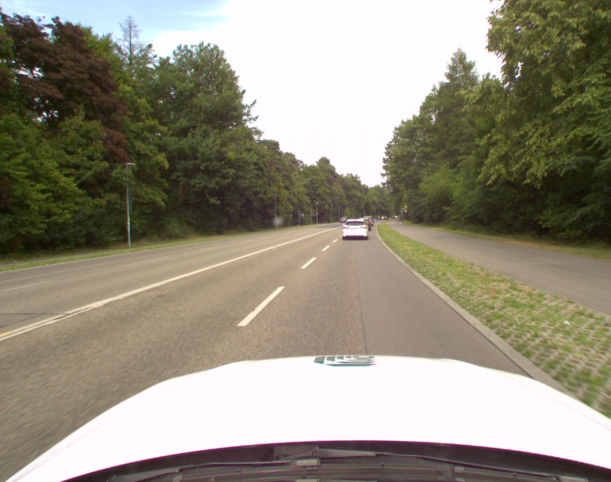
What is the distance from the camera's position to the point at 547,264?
9894 millimetres

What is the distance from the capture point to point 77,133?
2196 centimetres

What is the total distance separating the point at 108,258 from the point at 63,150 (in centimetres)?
935

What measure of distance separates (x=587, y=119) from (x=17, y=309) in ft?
58.0

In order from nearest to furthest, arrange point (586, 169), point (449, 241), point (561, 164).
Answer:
point (561, 164) < point (586, 169) < point (449, 241)

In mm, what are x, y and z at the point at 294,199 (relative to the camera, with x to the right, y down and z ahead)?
(-1860, -8614, 76273)

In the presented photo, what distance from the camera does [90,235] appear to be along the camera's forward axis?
933 inches

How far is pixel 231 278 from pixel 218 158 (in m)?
27.9

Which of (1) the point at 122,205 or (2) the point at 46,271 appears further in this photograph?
(1) the point at 122,205

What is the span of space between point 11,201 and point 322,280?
15272 mm

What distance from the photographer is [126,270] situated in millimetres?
12044

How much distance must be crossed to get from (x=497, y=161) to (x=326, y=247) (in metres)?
9.11

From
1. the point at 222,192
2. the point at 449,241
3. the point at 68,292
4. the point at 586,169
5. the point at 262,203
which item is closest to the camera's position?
the point at 68,292

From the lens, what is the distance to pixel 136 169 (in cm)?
2789

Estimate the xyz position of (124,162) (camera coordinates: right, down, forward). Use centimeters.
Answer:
(-1135, -497, 2449)

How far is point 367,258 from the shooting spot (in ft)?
44.8

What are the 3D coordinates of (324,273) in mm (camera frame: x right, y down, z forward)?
(554, 851, 10096)

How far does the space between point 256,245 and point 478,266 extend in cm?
1347

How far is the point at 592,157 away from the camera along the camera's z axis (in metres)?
15.9

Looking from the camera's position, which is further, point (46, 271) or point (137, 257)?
point (137, 257)

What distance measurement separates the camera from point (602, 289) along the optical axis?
6.59 m

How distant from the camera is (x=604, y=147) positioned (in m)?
13.0

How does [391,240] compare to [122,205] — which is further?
[122,205]
